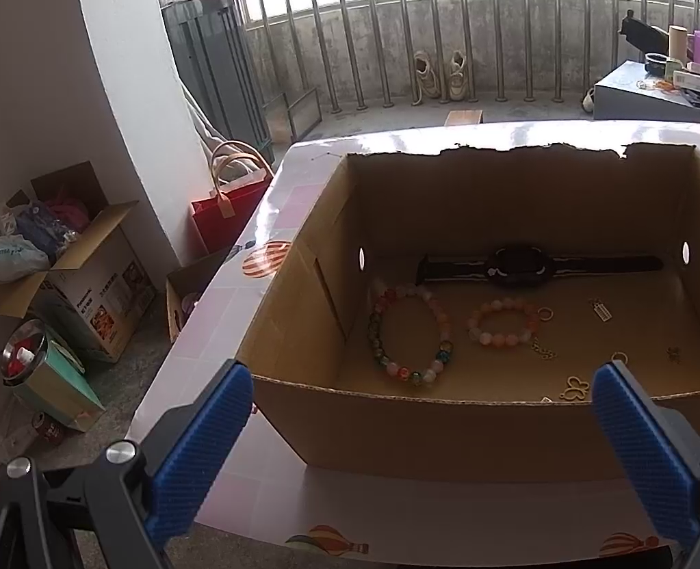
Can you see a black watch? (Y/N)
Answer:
Y.
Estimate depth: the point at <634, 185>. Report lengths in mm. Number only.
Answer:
279
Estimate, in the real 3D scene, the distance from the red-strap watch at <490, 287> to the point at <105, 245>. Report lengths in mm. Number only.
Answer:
No red-strap watch visible.
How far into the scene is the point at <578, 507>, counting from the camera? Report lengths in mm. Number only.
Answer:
196
